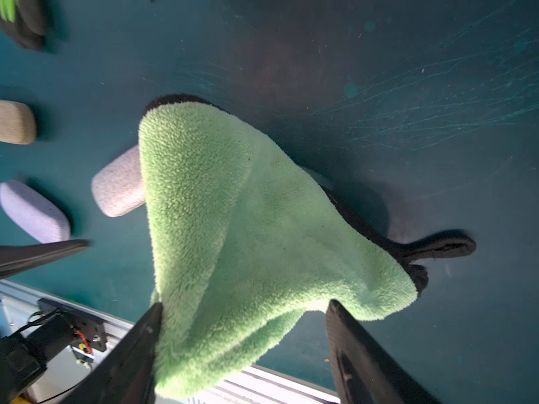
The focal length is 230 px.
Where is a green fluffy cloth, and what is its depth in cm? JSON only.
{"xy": [257, 250], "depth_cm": 12.6}
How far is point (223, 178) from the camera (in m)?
0.121
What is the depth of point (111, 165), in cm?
31.3
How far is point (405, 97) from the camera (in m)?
0.187
